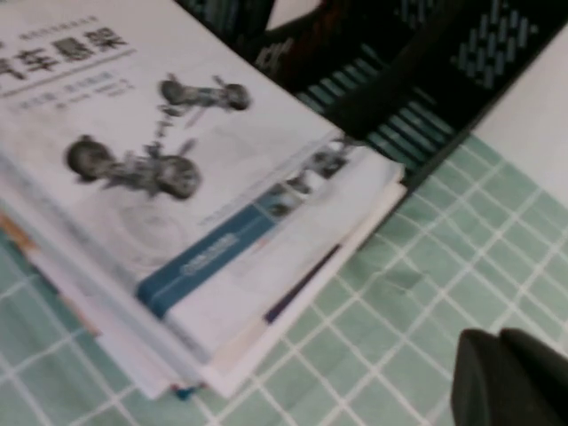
> Estimate how far from the lens the point at (398, 311) is. Tell me briefly.
Somewhere near 41 centimeters.
> Which is more close to camera, the point at (390, 73) or the point at (382, 212)? Answer in a sentence.
The point at (382, 212) is in front.
> how far between the point at (398, 311) and the point at (159, 371)
Tell me briefly.
roughly 19 centimeters
> How far does the point at (271, 188) lie from the point of view of this shot? Tell me briefly.
Somewhere near 36 centimeters.
> Of the point at (159, 371) and the point at (219, 87), which sits deeper in the scene? Answer in a sentence.
That would be the point at (219, 87).
